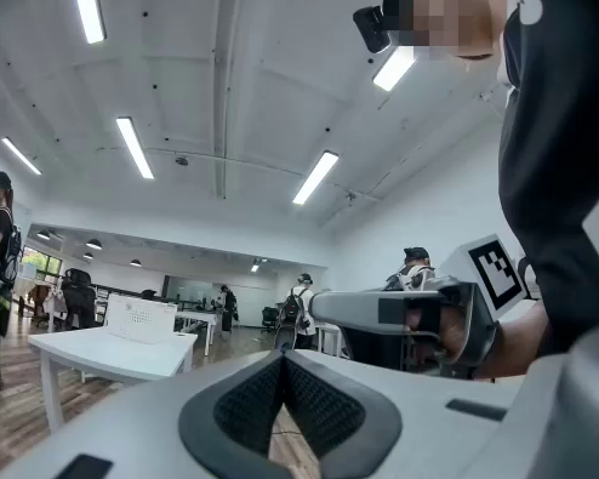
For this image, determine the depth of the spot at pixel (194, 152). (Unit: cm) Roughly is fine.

Around 293 cm.

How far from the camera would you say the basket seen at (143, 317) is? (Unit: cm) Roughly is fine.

Around 67 cm.

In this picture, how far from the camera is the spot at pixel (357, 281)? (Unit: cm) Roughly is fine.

Around 342 cm.

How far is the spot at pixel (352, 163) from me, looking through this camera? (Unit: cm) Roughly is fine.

Around 295 cm.

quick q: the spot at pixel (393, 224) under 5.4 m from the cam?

Yes.

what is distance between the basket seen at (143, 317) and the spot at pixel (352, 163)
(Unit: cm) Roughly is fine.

Around 326 cm.

